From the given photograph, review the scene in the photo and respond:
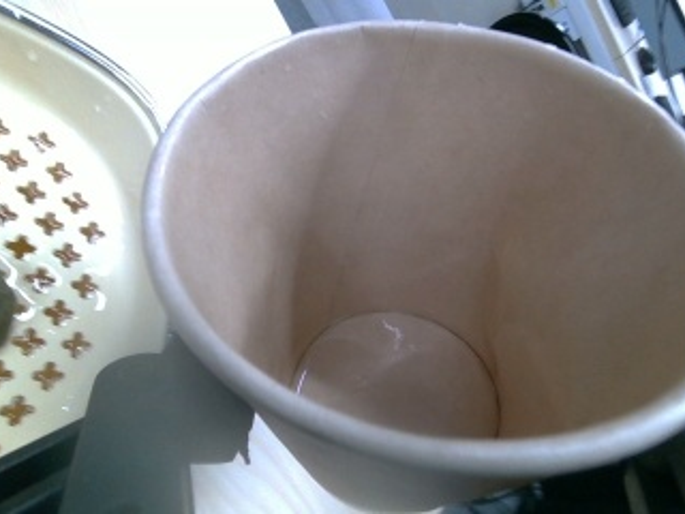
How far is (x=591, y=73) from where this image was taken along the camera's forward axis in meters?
0.080

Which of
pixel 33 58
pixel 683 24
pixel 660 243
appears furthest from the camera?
pixel 683 24

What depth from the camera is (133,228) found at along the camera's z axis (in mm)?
158

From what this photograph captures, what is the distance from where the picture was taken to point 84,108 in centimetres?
15.0

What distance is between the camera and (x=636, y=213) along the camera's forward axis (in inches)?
3.02

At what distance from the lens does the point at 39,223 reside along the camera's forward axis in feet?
0.469

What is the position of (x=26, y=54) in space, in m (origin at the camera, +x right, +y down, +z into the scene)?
(-0.094, -0.060, 0.138)

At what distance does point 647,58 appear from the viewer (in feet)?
3.922

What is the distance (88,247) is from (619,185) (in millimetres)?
148

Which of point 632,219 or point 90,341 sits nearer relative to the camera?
point 632,219

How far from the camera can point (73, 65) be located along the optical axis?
142mm

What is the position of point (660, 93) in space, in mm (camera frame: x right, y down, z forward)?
(816, -421, 1182)

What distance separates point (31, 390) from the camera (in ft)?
0.423

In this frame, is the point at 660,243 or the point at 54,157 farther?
the point at 54,157

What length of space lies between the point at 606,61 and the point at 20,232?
1.233 metres

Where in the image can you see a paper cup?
[448, 266]

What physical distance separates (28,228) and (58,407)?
0.179 feet

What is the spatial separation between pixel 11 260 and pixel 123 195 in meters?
0.038
